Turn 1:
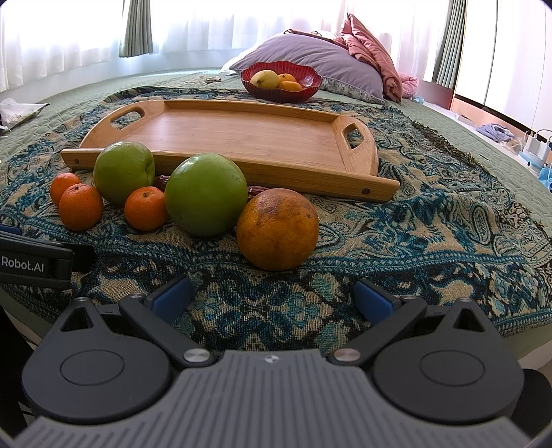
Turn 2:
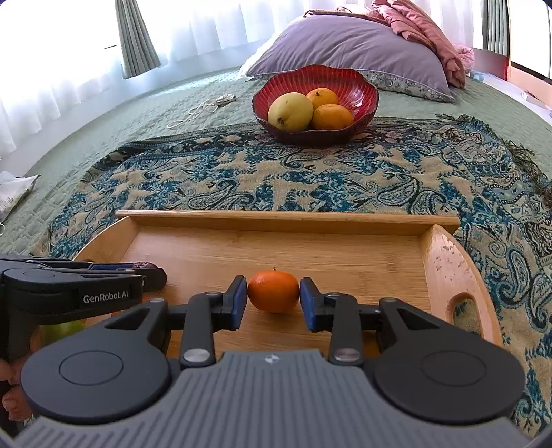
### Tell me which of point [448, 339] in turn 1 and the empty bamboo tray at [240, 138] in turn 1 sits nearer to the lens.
Point [448, 339] in turn 1

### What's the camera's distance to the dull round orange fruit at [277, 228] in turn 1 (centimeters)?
14.1 cm

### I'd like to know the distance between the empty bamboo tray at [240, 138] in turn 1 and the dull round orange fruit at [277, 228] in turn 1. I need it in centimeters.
21.4 cm

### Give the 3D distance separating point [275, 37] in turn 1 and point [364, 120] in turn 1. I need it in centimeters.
87.7 cm

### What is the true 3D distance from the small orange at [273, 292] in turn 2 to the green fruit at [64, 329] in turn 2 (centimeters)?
16.0 cm

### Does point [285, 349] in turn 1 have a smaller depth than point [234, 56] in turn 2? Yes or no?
Yes

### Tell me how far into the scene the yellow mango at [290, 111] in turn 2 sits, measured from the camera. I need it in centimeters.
36.6 cm

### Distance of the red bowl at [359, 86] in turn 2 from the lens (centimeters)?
40.1 cm

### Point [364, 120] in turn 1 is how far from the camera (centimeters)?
47.9 cm

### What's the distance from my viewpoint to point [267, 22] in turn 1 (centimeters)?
133.9 cm

